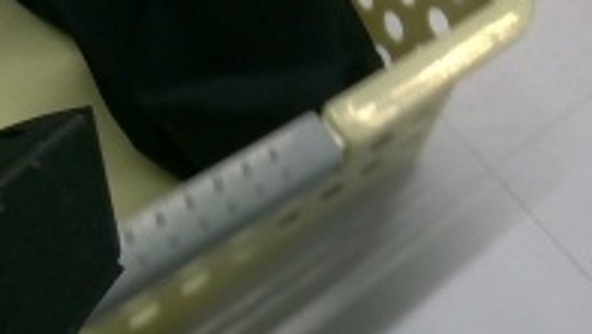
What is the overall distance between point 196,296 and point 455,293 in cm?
7.7

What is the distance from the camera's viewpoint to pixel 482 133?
22.6 centimetres

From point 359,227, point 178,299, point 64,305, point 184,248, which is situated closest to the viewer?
point 64,305

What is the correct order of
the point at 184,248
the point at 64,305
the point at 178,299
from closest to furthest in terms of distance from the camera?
the point at 64,305 → the point at 184,248 → the point at 178,299

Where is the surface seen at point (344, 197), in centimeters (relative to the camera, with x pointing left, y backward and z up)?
(-1.6, -20.3, -0.9)

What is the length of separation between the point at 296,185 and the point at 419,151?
107 millimetres

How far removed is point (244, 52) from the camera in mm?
168

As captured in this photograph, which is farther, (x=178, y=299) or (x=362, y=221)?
(x=362, y=221)

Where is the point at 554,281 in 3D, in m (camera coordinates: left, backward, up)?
(-0.083, -0.200, -0.037)

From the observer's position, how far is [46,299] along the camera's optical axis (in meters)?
0.077

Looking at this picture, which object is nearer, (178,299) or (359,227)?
(178,299)

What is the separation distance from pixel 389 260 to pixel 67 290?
0.135 metres

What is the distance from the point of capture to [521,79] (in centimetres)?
23.8

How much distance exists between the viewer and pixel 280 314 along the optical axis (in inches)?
7.63

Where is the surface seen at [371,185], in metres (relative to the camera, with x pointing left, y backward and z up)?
(-0.025, -0.214, -0.006)

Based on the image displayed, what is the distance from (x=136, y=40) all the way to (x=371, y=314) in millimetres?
102

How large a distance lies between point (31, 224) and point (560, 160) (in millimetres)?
191

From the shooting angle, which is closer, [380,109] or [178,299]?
[380,109]

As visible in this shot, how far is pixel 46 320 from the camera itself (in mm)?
77

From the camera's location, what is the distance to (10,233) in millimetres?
73

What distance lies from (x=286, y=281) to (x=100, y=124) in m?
0.080

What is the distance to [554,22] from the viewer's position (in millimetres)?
253

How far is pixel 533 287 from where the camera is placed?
198mm
